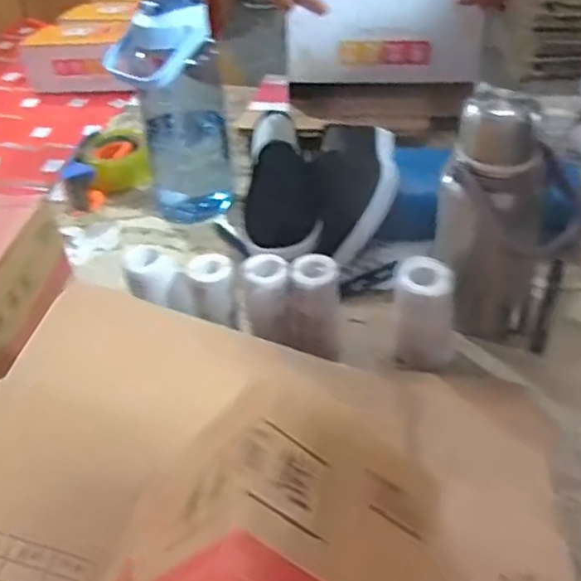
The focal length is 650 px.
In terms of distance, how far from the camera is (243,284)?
634mm

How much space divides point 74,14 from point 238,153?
0.86 m

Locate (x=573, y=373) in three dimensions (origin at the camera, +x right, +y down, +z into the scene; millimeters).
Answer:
(266, 74, 631)

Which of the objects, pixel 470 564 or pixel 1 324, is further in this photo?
pixel 1 324

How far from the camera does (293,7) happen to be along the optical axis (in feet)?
3.20

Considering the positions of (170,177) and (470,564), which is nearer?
(470,564)

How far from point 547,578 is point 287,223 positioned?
0.45 m

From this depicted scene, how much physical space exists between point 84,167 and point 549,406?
25.44 inches

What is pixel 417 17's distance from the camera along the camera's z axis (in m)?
0.96

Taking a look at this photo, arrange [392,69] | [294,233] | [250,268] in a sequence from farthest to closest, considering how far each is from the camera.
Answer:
[392,69], [294,233], [250,268]

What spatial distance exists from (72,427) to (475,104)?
416mm

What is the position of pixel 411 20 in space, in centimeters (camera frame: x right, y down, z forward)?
(18.9, -42.6, 96.7)

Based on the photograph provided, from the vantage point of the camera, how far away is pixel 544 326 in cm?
67.4

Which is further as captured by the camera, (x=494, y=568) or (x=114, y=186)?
(x=114, y=186)

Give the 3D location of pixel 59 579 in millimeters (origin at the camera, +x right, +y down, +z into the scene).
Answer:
(-133, 162, 397)

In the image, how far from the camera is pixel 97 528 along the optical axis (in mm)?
417

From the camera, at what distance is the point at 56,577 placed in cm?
39.8

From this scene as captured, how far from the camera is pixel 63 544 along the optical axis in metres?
0.41

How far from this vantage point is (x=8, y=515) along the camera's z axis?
1.343ft

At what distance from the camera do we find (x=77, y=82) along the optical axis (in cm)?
138.1

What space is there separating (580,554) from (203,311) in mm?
374

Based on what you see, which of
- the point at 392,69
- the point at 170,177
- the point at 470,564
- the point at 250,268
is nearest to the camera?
the point at 470,564

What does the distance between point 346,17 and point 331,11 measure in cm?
2.6
